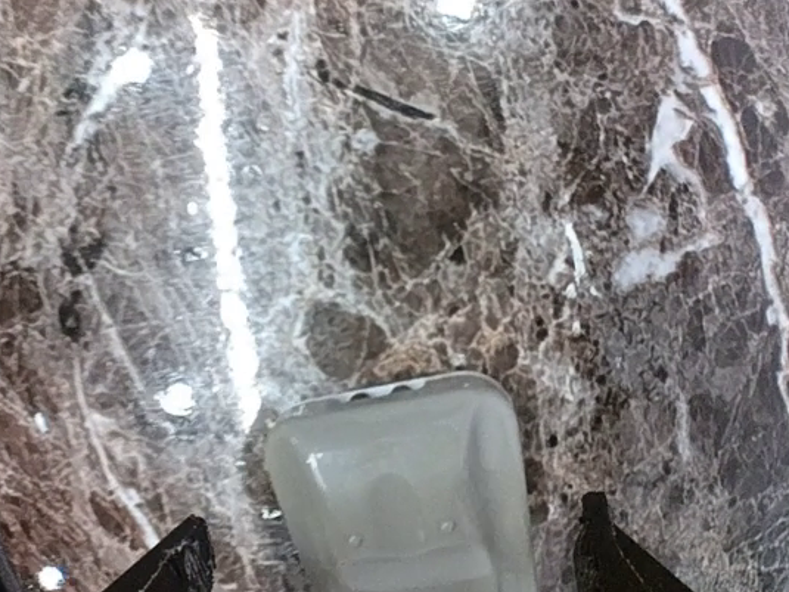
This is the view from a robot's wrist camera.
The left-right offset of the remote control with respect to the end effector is 0.2 cm right.
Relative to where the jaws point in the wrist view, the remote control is 1.3 cm up.
